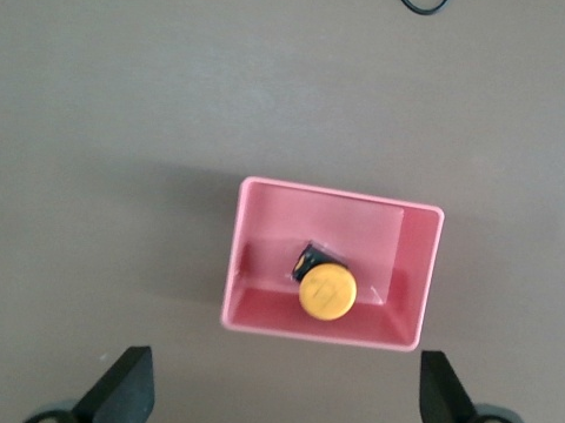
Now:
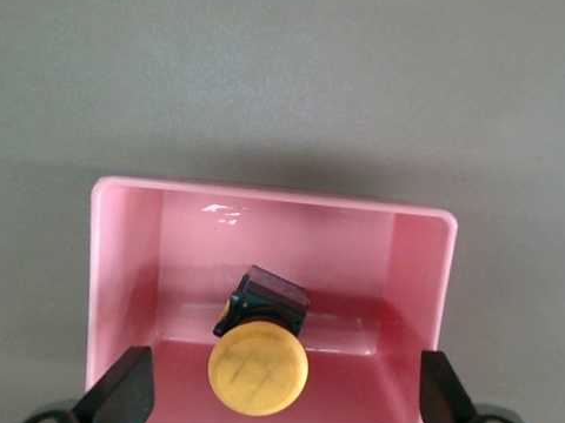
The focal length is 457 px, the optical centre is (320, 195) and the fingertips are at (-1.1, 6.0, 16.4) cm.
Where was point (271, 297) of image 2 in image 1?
[327, 256]
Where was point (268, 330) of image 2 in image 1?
[336, 267]
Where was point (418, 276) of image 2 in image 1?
[417, 250]
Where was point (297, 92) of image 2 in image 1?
[346, 130]
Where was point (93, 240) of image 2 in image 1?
[239, 214]
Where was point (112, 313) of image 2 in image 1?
[237, 261]
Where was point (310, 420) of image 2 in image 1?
[349, 330]
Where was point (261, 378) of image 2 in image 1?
[330, 296]
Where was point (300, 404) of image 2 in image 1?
[345, 320]
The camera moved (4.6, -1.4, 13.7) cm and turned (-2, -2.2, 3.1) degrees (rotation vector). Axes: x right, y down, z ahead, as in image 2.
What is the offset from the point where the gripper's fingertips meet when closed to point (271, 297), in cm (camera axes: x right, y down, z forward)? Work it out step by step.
In image 1: (327, 256)
Lens distortion: small
Corrected for the turn = (327, 256) rotated by (2, 2.2, -3.1) degrees = (347, 239)
Parallax in x = 347 - 271 = 76 px
Pixels from centre = 347 - 320 = 27 px
Depth = (focal length × move right - pixels from centre × move ahead) / parallax = (457 × 4.6 - 27 × 13.7) / 76 = (2102.2 - 369.9) / 76 = 1732.3 / 76 = 22.8 cm
Right of the camera = (x - centre x) × depth / focal length = (271 - 320) × 22.8 / 457 = -2.4 cm
Down from the camera = (y - centre y) × depth / focal length = (297 - 195) × 22.8 / 457 = 5.1 cm
From the fingertips = (right, down, depth) - fingertips = (-2.4, 5.1, 22.8) - (-1.1, 6.0, 16.4) = (-1.3, -0.9, 6.4) cm
Between the fingers? no
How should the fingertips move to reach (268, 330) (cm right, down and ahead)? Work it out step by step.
In image 1: (336, 267)
Lens distortion: small
Corrected for the turn = (336, 267) rotated by (2, 2.2, -3.1) degrees = (357, 249)
Parallax in x = 357 - 268 = 89 px
Pixels from centre = 357 - 320 = 37 px
Depth = (focal length × move right - pixels from centre × move ahead) / parallax = (457 × 4.6 - 37 × 13.7) / 89 = (2102.2 - 506.9) / 89 = 1595.3 / 89 = 17.9 cm
Right of the camera = (x - centre x) × depth / focal length = (268 - 320) × 17.9 / 457 = -2.0 cm
Down from the camera = (y - centre y) × depth / focal length = (330 - 195) × 17.9 / 457 = 5.3 cm
From the fingertips = (right, down, depth) - fingertips = (-2.0, 5.3, 17.9) - (-1.1, 6.0, 16.4) = (-0.9, -0.7, 1.5) cm
Between the fingers? no
